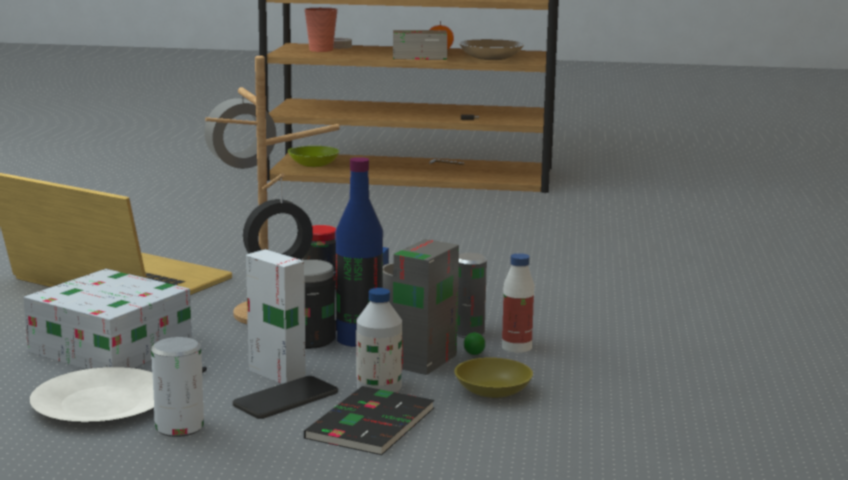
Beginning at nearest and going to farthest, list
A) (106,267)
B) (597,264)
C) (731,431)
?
(731,431) < (106,267) < (597,264)

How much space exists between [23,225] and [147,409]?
2.190 ft

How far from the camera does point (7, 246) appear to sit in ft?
7.698

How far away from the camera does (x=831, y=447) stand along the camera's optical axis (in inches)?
68.15

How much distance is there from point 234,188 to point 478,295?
113.4cm

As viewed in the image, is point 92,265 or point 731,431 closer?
point 731,431

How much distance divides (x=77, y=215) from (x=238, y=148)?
4.298 ft

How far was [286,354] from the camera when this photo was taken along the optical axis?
1896 millimetres

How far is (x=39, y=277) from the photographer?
2336 millimetres

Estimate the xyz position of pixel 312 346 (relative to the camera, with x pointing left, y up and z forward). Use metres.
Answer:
(0.178, -0.170, 2.050)

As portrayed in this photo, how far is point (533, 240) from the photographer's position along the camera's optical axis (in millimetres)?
2672

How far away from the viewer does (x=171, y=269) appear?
7.899ft

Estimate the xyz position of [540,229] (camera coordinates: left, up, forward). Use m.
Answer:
(-0.250, 0.023, 2.754)

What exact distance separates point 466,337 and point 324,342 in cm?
22.8

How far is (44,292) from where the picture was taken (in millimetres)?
2018

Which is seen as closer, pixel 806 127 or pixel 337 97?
pixel 806 127

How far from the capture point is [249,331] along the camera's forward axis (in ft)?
6.373

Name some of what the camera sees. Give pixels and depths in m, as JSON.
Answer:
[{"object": "ball", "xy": [474, 343], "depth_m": 2.020}]
